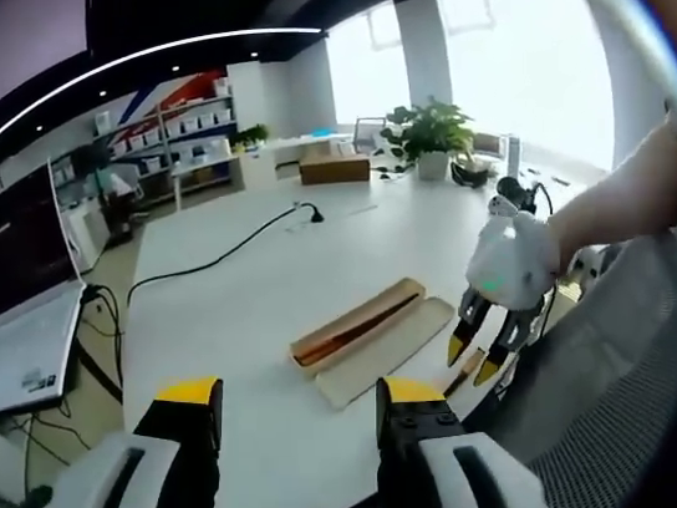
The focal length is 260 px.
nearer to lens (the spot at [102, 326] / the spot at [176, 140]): the spot at [102, 326]
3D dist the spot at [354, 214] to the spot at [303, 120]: 518 cm
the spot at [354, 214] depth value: 77 cm
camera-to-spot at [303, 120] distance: 509 cm
